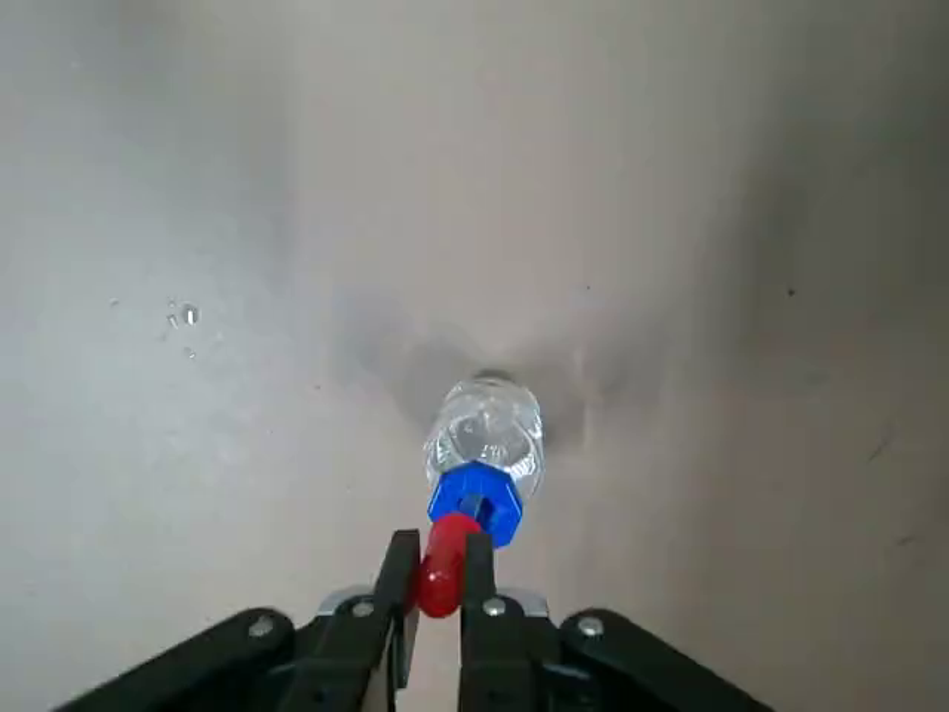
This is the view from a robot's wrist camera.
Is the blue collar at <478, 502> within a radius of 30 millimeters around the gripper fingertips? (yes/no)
No.
